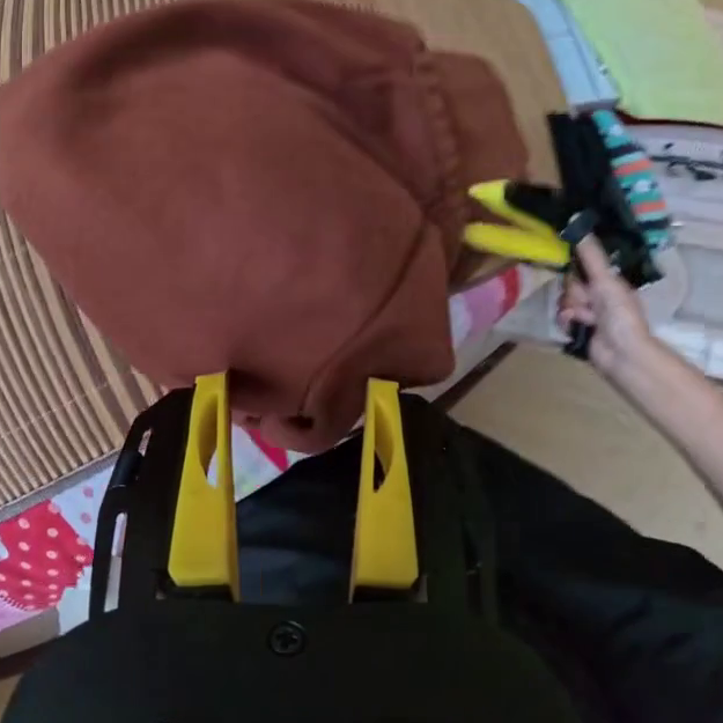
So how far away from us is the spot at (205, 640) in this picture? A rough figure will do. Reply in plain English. Maybe 4 cm.
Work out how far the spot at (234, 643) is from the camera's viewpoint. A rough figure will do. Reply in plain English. Somewhere near 4 cm.
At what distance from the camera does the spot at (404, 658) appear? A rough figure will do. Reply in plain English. It's about 4 cm away.
